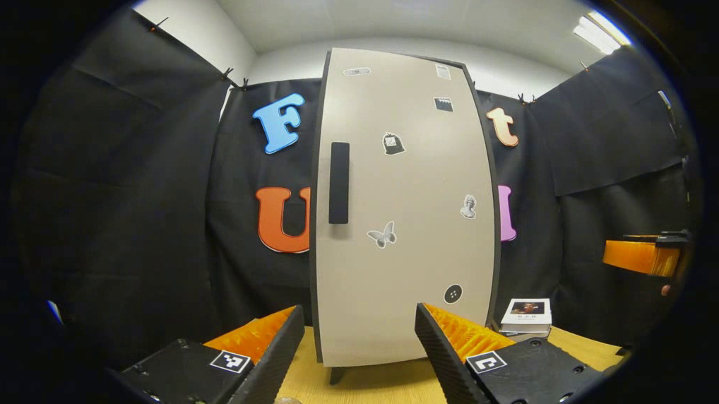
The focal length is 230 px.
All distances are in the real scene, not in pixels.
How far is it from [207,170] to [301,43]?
1770 millimetres

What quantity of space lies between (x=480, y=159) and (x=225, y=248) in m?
1.00

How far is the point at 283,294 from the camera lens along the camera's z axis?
84.4 cm

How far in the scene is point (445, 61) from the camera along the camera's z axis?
476 mm

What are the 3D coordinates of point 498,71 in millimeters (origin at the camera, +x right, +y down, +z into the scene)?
(1027, -1128, 1187)

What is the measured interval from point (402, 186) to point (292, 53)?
2.09 meters

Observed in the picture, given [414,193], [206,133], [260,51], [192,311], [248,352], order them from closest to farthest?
[248,352] → [414,193] → [192,311] → [206,133] → [260,51]

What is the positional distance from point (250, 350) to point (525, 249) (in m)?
1.24

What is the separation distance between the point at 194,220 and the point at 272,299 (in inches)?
20.20

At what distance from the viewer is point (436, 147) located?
1.375 ft

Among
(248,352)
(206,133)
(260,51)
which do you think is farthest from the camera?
(260,51)

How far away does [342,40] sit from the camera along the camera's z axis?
1.62 metres

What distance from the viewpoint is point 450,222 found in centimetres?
40.1

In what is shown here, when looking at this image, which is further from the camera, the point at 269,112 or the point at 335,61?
the point at 269,112

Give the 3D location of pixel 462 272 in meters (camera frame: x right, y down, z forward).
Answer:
(0.201, 0.158, 0.391)

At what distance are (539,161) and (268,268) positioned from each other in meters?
1.49

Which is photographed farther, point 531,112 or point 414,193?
point 531,112

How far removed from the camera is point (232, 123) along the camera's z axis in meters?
0.95

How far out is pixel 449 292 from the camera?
38.1 centimetres

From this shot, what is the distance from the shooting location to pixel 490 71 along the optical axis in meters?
1.22

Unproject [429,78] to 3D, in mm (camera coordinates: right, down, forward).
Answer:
(166, -340, 452)

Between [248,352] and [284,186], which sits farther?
[284,186]

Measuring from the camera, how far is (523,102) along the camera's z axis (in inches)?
38.66
